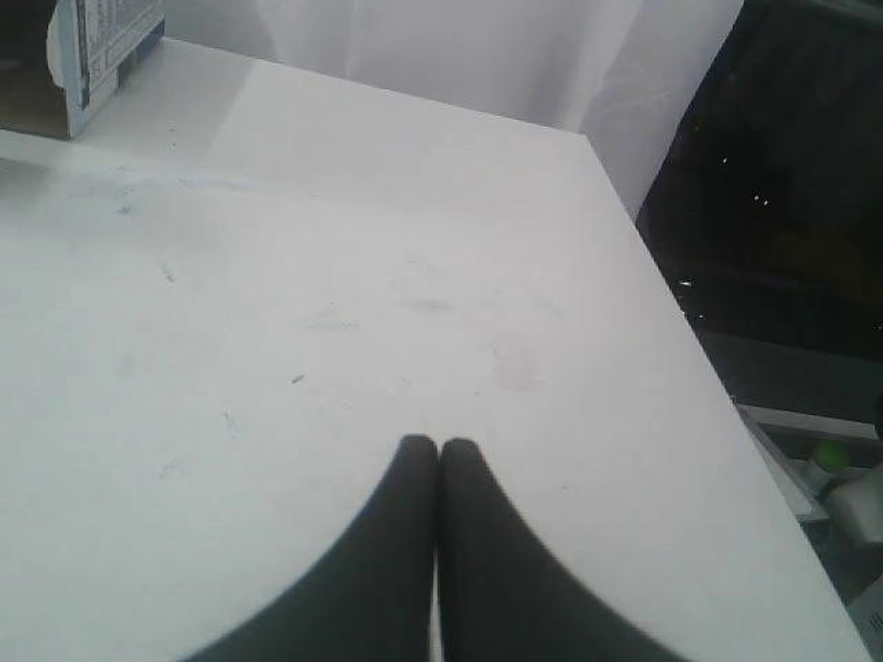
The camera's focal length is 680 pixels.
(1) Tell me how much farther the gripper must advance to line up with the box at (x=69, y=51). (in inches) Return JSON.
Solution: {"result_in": 14.7}
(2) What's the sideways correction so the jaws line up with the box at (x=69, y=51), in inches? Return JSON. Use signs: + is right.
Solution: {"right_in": -9.2}
